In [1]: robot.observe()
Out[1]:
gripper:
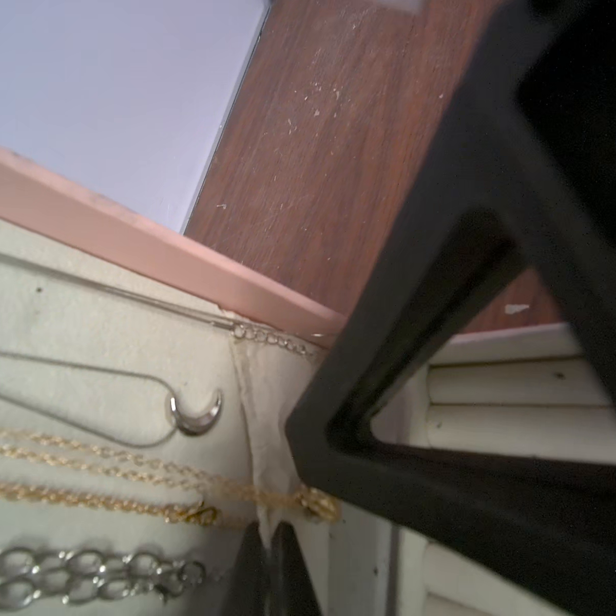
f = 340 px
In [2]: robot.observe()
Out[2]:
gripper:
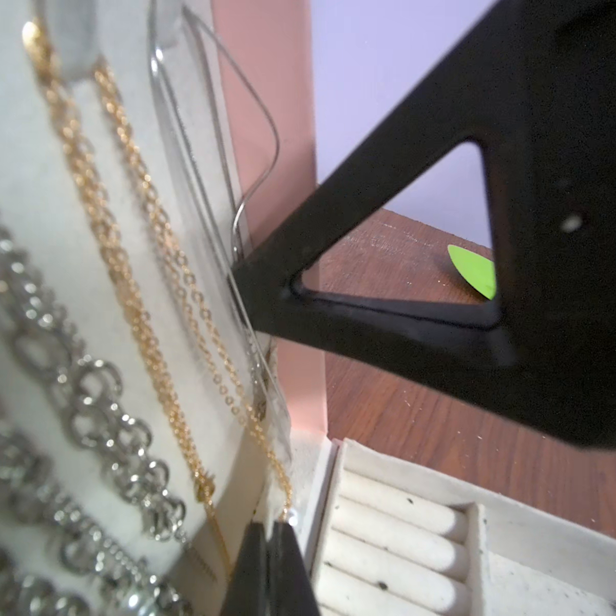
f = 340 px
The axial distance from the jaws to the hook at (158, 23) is 1.7 centimeters.
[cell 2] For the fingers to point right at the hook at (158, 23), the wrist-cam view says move up.
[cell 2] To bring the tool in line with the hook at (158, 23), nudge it left.
